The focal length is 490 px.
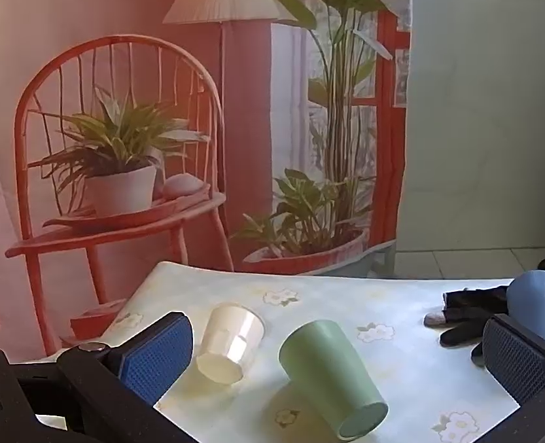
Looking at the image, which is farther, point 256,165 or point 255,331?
point 256,165

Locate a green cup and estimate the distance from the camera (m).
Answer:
(334, 380), 0.409 m

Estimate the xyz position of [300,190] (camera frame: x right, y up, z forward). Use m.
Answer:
(0.063, 0.071, 1.101)

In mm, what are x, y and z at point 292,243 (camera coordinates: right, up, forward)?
(45, -52, 1146)

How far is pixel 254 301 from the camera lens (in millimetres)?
614

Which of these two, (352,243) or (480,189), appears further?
(480,189)

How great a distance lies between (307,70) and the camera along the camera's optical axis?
0.990 m

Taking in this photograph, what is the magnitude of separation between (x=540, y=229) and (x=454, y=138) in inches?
19.56

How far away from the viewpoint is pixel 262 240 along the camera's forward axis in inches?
43.47

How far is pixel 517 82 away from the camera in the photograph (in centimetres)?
133.8

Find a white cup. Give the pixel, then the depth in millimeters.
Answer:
(231,344), 468 millimeters

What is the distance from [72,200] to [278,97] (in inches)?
18.05

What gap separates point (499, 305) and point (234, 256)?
644mm

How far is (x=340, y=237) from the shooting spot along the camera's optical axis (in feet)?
3.941

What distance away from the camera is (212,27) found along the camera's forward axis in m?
0.853

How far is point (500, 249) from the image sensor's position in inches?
62.89

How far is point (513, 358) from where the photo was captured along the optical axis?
0.108 m

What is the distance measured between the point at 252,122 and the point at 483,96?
2.658 ft

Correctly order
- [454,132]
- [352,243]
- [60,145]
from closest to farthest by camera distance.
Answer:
[60,145], [352,243], [454,132]
